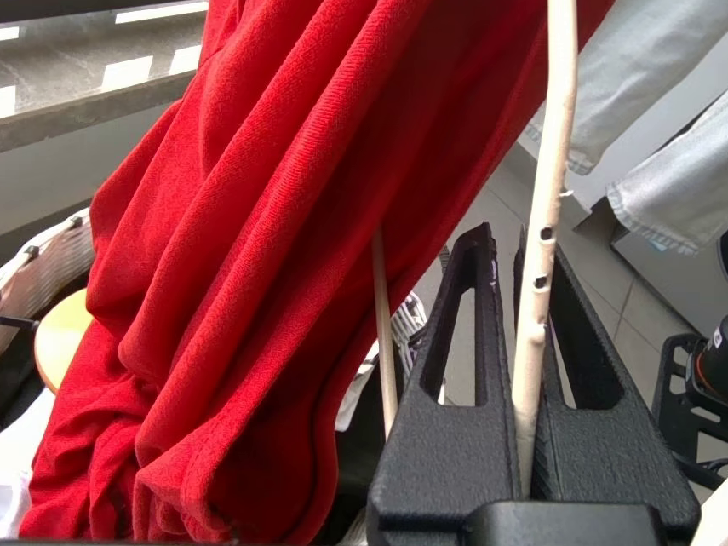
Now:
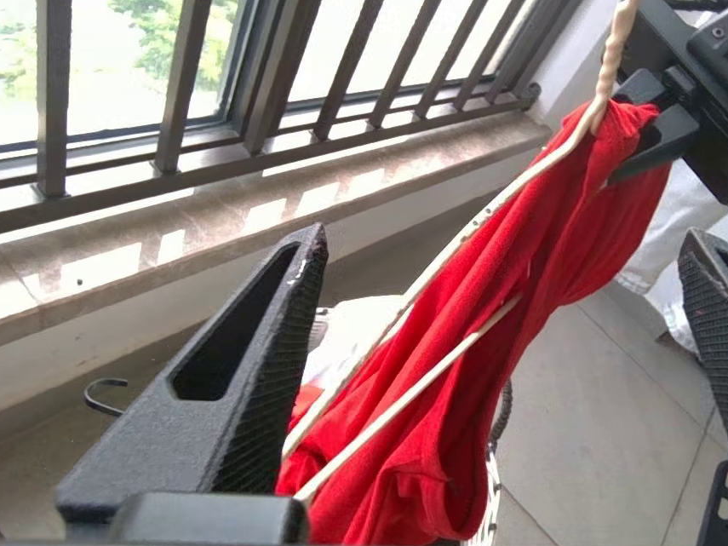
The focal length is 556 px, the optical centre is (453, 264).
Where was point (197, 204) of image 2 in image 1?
[17, 50]
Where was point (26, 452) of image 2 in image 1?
out of view
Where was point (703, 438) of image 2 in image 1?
[619, 323]
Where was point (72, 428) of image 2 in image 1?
out of view
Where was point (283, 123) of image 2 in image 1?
out of view
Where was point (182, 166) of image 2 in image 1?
out of view
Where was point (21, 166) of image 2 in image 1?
out of view
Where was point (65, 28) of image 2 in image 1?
out of view
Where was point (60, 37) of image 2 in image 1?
out of view
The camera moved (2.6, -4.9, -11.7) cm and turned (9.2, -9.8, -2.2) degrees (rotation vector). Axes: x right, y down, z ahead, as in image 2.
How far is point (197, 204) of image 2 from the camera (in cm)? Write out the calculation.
In image 1: (17, 50)
Lens distortion: small
With the camera's turn undone = (17, 50) rotated by (-9.2, 9.8, 2.2) degrees = (174, 151)
Parallax in y = 151 - 204 = -53 px
Pixels from centre = 151 - 264 = -113 px
Depth = (focal length × move down - pixels from centre × move ahead) / parallax = (556 × (-4.9) - (-113) × (-11.7)) / (-53) = (-2724.4 - 1322.1) / (-53) = -4046.5 / (-53) = 76.3 cm
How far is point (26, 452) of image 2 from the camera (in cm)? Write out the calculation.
In image 1: out of view, so can't triangulate
Depth by eye ≈ 72.3 cm
